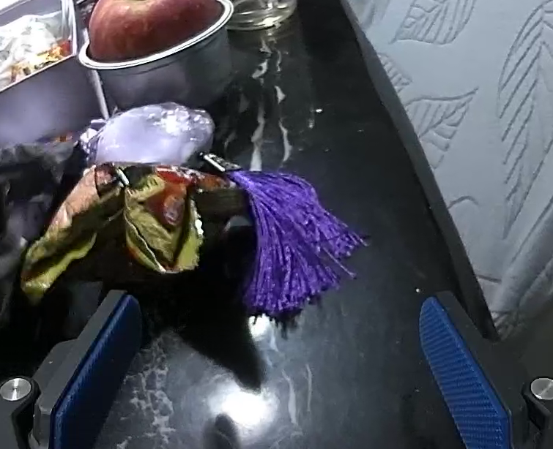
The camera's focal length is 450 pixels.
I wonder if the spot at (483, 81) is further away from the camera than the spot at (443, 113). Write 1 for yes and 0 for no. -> 0
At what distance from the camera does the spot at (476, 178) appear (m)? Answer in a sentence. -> The camera is 0.323 m from the spot at (476, 178).
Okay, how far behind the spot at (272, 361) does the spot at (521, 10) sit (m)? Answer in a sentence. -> The spot at (521, 10) is 0.104 m farther back.
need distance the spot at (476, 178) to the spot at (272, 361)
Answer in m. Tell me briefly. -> roughly 0.239 m
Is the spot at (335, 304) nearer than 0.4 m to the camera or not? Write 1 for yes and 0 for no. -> 1
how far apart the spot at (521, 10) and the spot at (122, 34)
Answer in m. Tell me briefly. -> About 0.272 m.
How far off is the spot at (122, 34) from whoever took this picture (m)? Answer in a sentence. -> I'd say 0.211 m.
